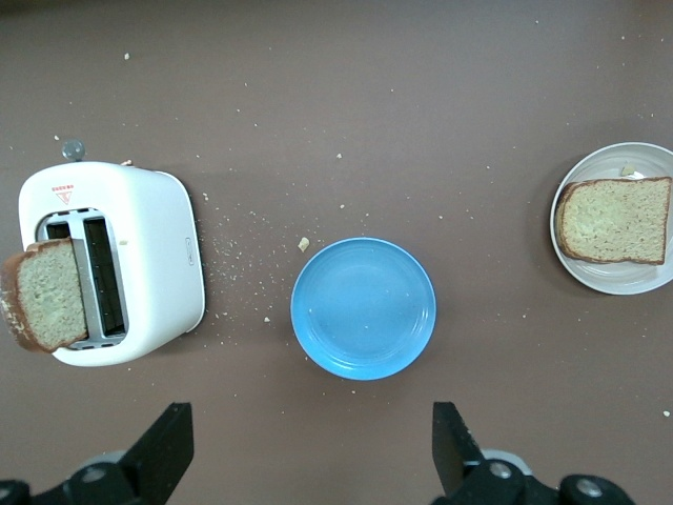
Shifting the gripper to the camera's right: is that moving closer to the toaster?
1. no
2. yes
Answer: 1
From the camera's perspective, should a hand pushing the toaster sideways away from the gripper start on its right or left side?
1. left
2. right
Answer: 2
